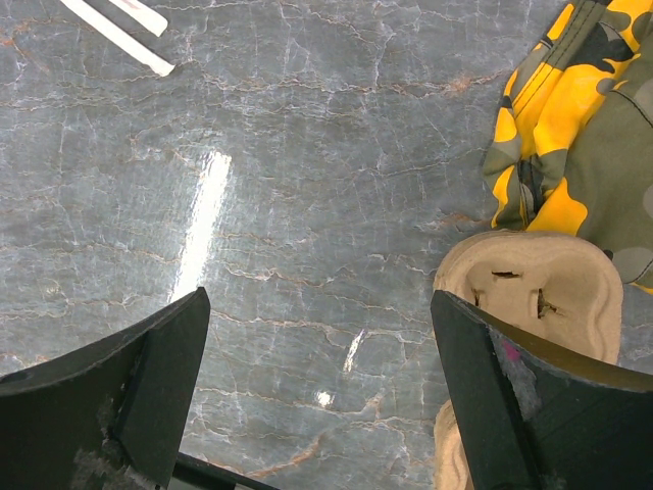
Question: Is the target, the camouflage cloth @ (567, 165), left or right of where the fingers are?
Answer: Right.

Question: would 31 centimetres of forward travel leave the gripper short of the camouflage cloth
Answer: No.

